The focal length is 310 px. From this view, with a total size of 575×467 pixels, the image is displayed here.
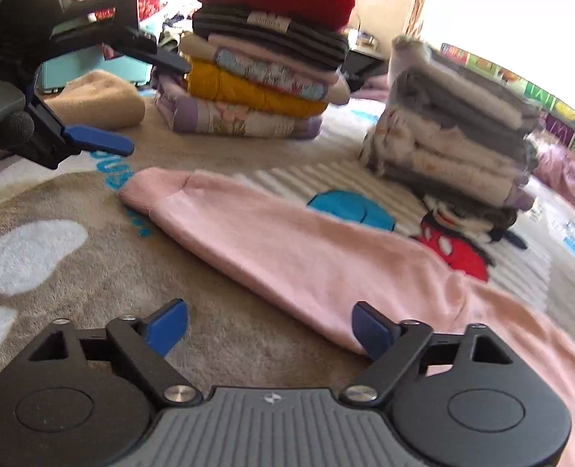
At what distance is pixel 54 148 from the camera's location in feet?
0.559

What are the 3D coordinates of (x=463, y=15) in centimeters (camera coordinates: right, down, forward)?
(102.2, -122.4, 120.5)

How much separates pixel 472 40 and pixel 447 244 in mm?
1693

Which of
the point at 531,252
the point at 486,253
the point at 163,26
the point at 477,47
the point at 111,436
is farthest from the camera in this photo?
the point at 477,47

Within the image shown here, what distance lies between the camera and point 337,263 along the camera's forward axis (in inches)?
7.96

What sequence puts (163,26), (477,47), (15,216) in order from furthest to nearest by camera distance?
(477,47) > (163,26) > (15,216)

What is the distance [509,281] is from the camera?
25.0 centimetres

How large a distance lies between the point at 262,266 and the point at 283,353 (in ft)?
0.177

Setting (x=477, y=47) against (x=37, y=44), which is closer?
(x=37, y=44)

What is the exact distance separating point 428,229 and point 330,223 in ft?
0.422

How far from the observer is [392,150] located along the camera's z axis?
1.168ft

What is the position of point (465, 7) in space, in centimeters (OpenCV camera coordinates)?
(103.7, -127.1, 117.4)

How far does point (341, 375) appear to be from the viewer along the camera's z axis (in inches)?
5.49

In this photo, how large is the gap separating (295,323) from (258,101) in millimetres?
296

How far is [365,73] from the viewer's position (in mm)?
1707

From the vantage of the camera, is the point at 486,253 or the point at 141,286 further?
the point at 486,253

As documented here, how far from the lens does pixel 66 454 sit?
1.25 inches

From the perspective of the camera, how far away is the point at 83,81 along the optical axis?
1.265 ft

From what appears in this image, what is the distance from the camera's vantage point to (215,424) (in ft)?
0.157

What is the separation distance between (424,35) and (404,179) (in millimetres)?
1645

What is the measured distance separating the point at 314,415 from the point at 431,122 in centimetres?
37.8

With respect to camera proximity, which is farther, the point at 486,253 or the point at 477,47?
the point at 477,47

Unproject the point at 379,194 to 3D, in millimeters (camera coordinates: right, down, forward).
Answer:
(102, -42, 328)
